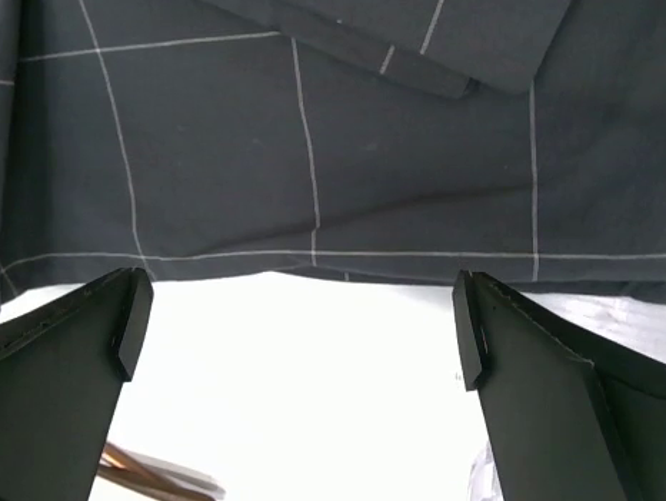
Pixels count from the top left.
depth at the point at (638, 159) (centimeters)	21
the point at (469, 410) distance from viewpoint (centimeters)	27
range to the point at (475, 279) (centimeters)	14
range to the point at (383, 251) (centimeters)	24
